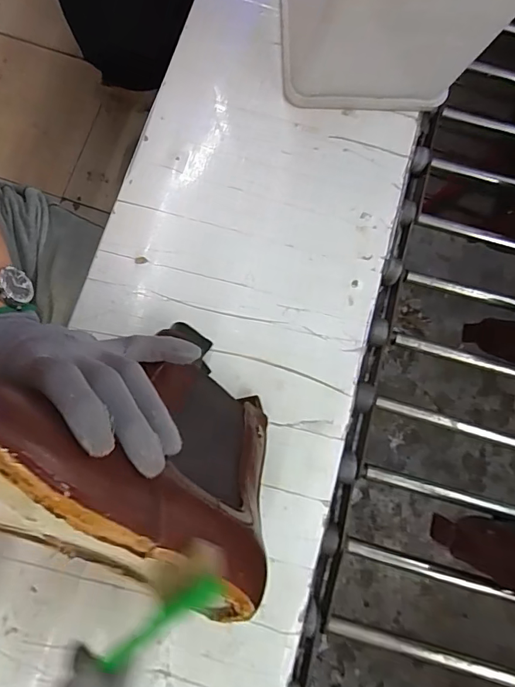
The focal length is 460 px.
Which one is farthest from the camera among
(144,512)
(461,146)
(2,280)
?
(461,146)

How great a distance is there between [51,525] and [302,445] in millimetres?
215

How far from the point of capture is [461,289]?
447mm

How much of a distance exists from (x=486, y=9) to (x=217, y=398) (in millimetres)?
316

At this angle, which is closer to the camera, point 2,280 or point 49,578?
point 2,280

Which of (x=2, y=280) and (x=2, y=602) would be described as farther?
(x=2, y=602)

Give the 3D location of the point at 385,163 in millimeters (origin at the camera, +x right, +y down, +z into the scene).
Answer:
(112, -164, 402)

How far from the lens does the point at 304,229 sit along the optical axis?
15.21 inches

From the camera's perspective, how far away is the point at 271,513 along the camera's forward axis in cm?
37.6

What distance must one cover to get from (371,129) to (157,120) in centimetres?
19.2

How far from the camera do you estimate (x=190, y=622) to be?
1.207ft

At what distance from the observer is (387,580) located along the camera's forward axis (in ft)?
1.97

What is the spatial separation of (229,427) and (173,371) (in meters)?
0.06

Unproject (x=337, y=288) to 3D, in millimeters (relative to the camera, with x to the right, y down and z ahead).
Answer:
(64, -51, 391)

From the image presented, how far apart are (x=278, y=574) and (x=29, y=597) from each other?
179mm

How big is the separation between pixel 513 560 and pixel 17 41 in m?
1.52

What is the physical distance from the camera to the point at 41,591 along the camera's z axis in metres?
0.35

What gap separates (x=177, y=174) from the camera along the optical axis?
0.37 m

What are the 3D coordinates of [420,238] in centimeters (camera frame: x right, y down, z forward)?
(20.9, -14.6, 61.9)

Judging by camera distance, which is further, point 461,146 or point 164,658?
point 461,146

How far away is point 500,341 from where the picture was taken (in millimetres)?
472

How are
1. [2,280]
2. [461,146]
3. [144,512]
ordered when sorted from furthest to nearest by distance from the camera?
[461,146]
[2,280]
[144,512]

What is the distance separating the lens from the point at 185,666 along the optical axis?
1.204ft
